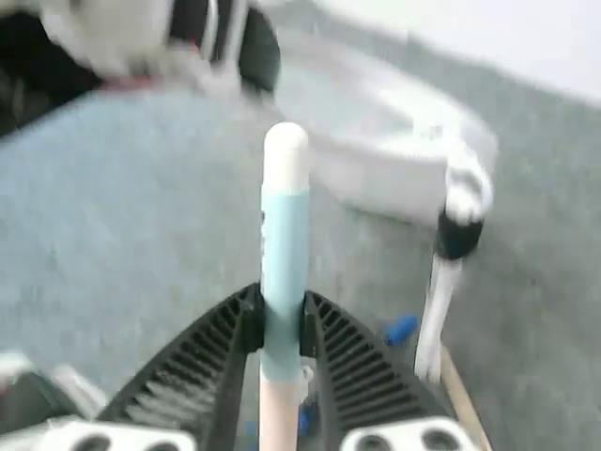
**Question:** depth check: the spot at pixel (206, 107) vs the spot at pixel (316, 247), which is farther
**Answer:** the spot at pixel (206, 107)

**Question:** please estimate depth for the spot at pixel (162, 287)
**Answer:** about 36.0 cm

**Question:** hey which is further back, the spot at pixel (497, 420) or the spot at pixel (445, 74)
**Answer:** the spot at pixel (445, 74)

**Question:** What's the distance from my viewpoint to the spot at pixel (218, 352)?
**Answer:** about 9.7 cm

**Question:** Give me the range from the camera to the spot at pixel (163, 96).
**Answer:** about 56.7 cm

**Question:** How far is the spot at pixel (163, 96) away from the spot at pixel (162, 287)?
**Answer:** about 31.3 cm

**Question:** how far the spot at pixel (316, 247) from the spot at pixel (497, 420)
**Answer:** about 18.3 cm

